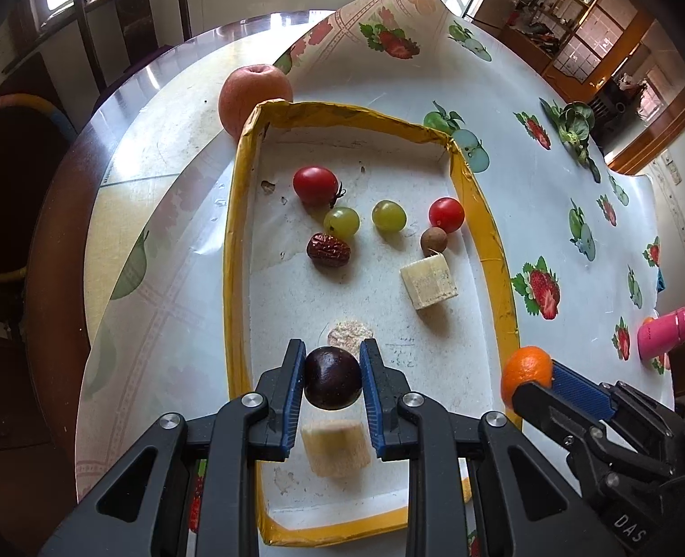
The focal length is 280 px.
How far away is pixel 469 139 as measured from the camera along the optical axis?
0.277 meters

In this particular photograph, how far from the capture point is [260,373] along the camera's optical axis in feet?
0.527

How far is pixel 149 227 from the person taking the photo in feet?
0.492

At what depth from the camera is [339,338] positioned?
0.167 m

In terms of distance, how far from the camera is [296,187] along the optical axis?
190 mm

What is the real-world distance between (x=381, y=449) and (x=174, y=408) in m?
0.148

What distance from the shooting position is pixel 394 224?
205 mm

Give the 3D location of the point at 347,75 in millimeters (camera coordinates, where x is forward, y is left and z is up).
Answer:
(261, -9, 238)

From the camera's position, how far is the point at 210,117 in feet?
0.859

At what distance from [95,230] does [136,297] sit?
0.468ft

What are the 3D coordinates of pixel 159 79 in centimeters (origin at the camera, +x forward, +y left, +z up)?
(27.4, 28.0, 31.1)

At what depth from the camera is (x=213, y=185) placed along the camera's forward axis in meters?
0.202

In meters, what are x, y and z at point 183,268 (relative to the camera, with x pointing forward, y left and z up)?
(0.174, 0.113, 0.007)

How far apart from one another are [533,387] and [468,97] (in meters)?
0.357

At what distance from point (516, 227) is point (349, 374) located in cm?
26.8

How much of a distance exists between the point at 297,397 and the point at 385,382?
0.032 m

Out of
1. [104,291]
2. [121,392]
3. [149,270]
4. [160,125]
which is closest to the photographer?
[121,392]

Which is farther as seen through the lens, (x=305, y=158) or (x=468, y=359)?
(x=305, y=158)

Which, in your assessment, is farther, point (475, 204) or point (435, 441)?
point (475, 204)

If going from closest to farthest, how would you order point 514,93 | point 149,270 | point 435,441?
1. point 435,441
2. point 149,270
3. point 514,93

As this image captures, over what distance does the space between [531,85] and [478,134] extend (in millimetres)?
278

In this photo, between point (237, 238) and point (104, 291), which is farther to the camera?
point (104, 291)

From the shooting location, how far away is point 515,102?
0.309 metres
